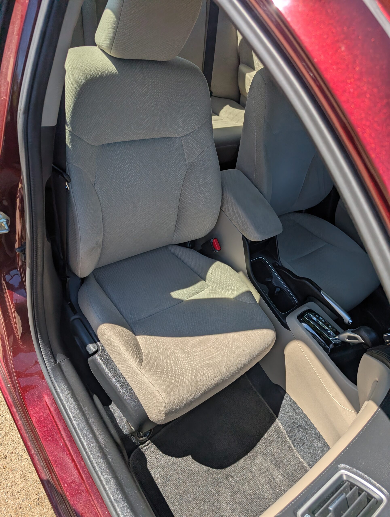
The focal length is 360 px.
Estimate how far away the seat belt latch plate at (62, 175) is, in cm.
82.3
